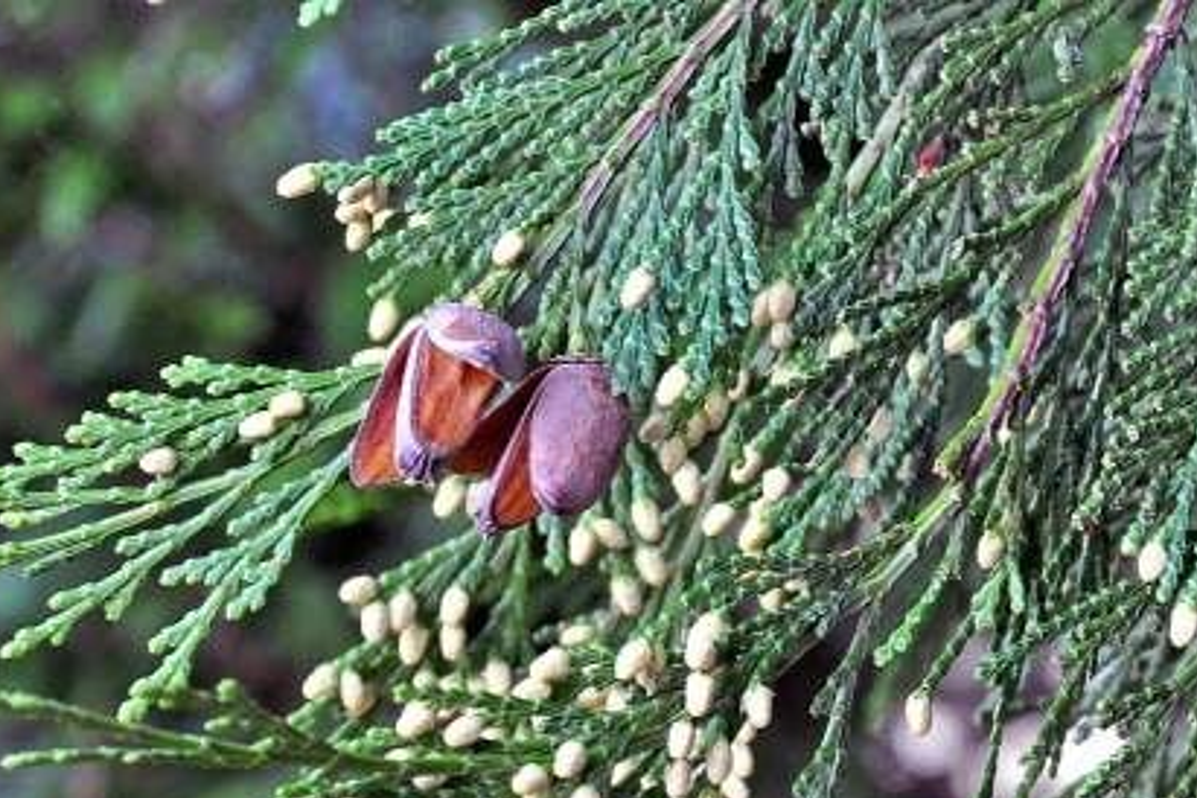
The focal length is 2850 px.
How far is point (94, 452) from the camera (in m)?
0.36
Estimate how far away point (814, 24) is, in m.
0.37
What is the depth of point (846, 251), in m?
0.36
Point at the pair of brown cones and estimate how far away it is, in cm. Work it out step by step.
Position in the image: (490, 420)
Edge pixels: (374, 388), (621, 455)
Size in the image = √((621 − 374)² + (455 − 388)²) = 256 px
Real size ≈ 3.2 cm
Depth = focal length × real size ÷ size in the image = 2850 × 3.2 ÷ 256 = 35.6 cm
